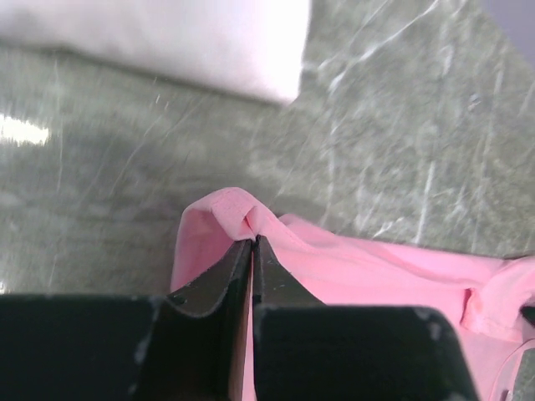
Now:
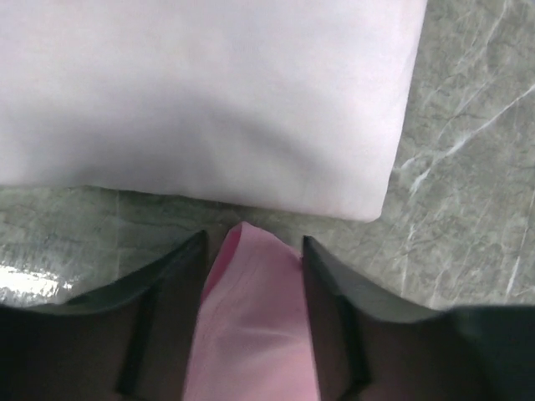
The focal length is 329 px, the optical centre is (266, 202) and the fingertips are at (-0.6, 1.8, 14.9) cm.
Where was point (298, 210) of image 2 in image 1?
[225, 84]
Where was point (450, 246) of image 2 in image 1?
[370, 144]
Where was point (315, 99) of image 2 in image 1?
out of view
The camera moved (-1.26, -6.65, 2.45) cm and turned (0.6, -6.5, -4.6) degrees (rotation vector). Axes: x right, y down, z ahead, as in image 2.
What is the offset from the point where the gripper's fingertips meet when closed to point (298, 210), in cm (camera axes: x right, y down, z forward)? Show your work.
Same point in image 1: (225, 84)
Lens distortion: small
With the camera's turn undone = (225, 84) rotated by (-0.6, 6.5, 4.6) degrees = (272, 87)
Disparity in y = 87 − 210 = -123 px
Pixels from centre = 87 − 202 = -115 px
Depth = (focal length × move down − pixels from centre × move ahead) / disparity = (329 × (-6.65) − (-115) × 2.45) / (-123) = (-2187.85 − (-281.75)) / (-123) = -1906.1 / (-123) = 15.5 cm
Right of the camera = (x − centre x) × depth / focal length = (298 − 266) × 15.5 / 329 = 1.5 cm
Down from the camera = (y − centre y) × depth / focal length = (210 − 202) × 15.5 / 329 = 0.4 cm
From the fingertips = (right, down, depth) − fingertips = (1.5, 0.4, 15.5) − (-0.6, 1.8, 14.9) = (2.1, -1.4, 0.6) cm
Between the fingers? maybe
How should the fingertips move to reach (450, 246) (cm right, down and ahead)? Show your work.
Same point in image 1: (370, 144)
Lens distortion: small
With the camera's turn undone = (370, 144) rotated by (-0.6, 6.5, 4.6) degrees = (417, 155)
Disparity in y = 155 − 246 = -91 px
Pixels from centre = 155 − 202 = -47 px
Depth = (focal length × move down − pixels from centre × move ahead) / disparity = (329 × (-6.65) − (-47) × 2.45) / (-91) = (-2187.85 − (-115.15)) / (-91) = -2072.7 / (-91) = 22.8 cm
Right of the camera ≈ 12.9 cm
Down from the camera ≈ 3.1 cm
From the fingertips = (right, down, depth) − fingertips = (12.9, 3.1, 22.8) − (-0.6, 1.8, 14.9) = (13.5, 1.3, 7.9) cm
Between the fingers? no
